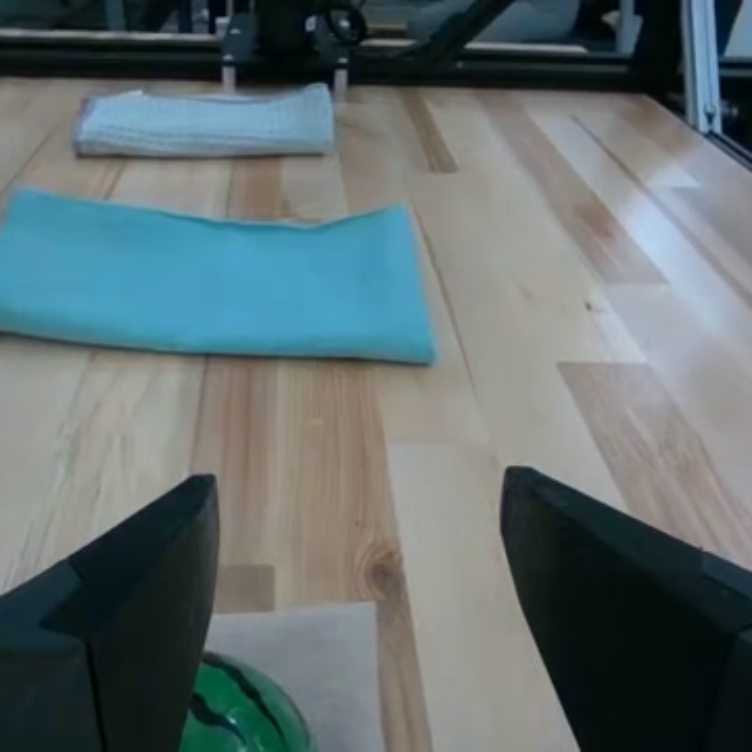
Q: in the gripper frame, how should the end effector translate to align with the green striped toy watermelon? Answer in mm. Return JSON. Positive means right and up. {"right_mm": -19, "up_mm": -44}
